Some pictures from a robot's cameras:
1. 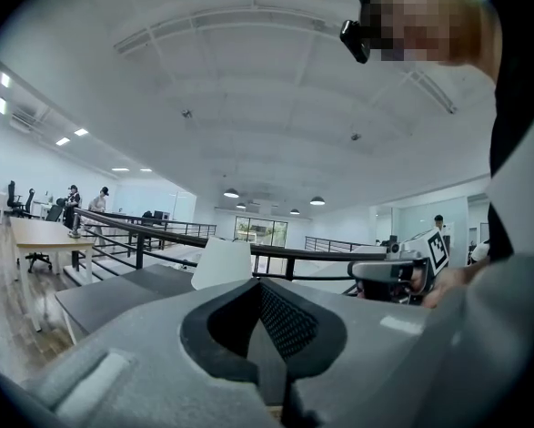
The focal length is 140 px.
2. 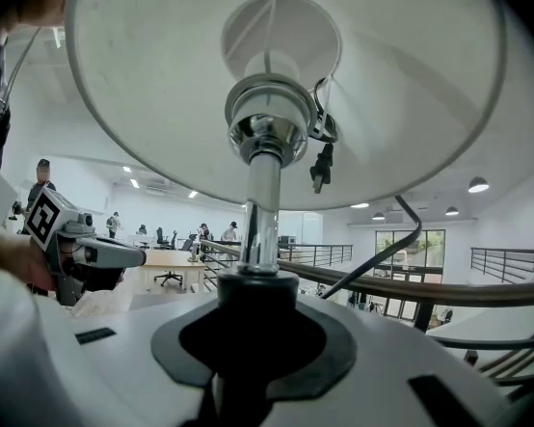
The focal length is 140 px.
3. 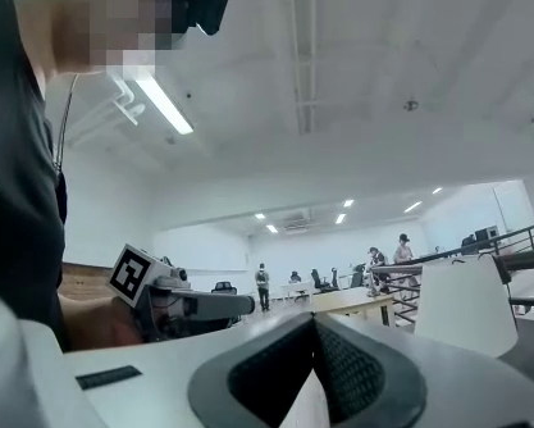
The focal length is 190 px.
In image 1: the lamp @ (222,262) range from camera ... 0.41 m
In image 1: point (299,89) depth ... 2.02 m
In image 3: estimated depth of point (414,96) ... 2.41 m
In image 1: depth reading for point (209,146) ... 4.09 m
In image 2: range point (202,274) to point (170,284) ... 1.71 m
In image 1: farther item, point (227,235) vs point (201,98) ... point (227,235)
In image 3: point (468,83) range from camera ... 1.80 m
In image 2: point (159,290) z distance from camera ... 2.23 m
